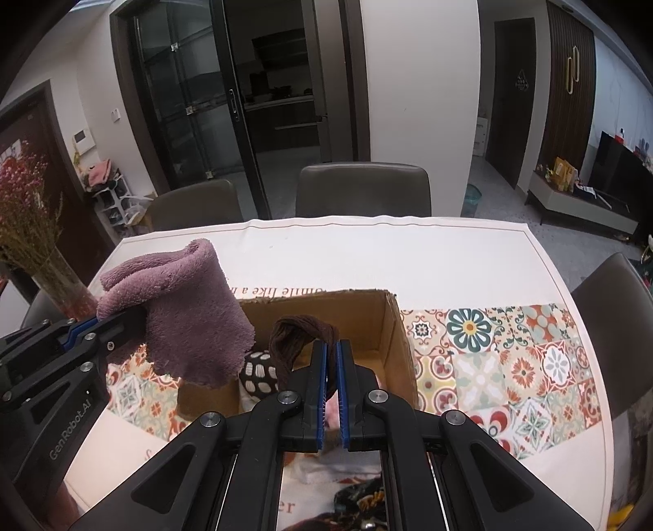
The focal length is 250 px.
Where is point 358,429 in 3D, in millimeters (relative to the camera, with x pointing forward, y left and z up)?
(66, -8, -44)

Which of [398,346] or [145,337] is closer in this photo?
[145,337]

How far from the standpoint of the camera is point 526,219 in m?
1.799

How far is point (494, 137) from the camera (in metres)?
2.412

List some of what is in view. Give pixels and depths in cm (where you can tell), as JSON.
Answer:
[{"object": "dark patterned fabric", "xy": [363, 502]}, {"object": "brown hair tie", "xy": [300, 334]}, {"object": "bench", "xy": [408, 253], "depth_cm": 53.8}, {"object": "cardboard box", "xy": [391, 326], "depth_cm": 28.5}]

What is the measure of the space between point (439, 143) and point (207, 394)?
1468mm

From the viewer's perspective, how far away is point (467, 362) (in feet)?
1.163

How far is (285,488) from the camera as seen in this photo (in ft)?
0.837

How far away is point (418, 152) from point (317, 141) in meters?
2.265

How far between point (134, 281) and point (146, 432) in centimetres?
39.4

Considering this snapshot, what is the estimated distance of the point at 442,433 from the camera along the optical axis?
0.060 meters

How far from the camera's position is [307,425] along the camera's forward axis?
6.8cm

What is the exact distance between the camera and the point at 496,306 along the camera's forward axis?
417mm

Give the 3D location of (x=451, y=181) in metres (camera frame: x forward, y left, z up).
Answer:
(1.304, -0.728, 0.601)

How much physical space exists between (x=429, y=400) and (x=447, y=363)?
6.9 centimetres

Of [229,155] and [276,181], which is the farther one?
[276,181]

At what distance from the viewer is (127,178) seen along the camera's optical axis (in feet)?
4.621

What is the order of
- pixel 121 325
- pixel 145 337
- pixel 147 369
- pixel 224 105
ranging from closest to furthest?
pixel 121 325 < pixel 145 337 < pixel 147 369 < pixel 224 105
